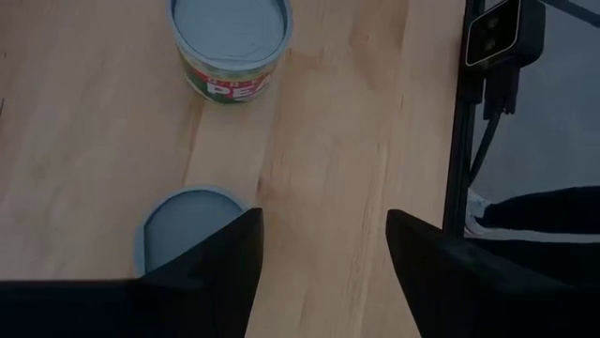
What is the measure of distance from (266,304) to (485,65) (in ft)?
0.79

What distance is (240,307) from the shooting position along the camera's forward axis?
0.08 meters

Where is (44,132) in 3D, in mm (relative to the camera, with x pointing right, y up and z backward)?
(-152, 23, -177)

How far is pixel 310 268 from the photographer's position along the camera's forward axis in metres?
0.21

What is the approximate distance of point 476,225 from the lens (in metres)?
1.15

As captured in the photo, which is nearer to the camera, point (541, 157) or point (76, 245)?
point (76, 245)

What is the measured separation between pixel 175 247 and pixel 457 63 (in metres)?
0.26

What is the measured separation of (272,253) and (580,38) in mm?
1874

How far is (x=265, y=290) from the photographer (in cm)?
20.0

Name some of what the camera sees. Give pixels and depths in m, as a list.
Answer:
- teal can (182,230): 0.166 m

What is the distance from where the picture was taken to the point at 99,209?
0.18m

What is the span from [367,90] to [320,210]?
100 millimetres

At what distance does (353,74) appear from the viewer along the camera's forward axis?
0.23m

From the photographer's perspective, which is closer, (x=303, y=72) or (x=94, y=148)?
(x=94, y=148)

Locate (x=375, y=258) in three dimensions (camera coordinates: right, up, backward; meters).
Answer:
(0.054, -0.063, -0.222)

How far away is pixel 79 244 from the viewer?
0.577ft

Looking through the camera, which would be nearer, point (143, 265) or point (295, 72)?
point (143, 265)

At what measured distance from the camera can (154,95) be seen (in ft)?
0.64
